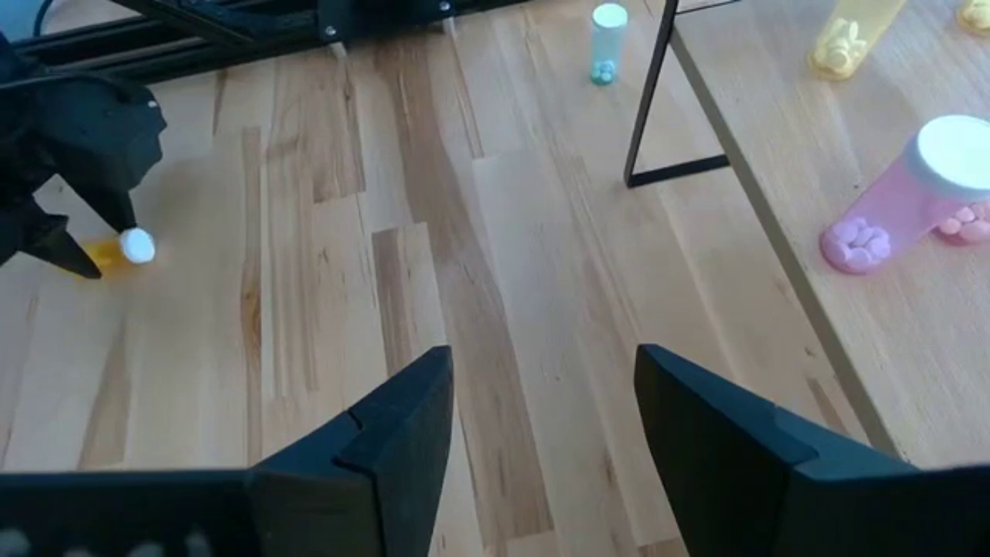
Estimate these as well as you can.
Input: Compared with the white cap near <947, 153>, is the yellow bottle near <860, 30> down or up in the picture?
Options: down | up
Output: up
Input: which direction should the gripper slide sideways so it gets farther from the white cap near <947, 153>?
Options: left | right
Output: left
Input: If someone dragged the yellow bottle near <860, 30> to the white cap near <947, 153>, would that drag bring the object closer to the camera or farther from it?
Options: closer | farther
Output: closer
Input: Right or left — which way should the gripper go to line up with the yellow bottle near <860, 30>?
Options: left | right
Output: right
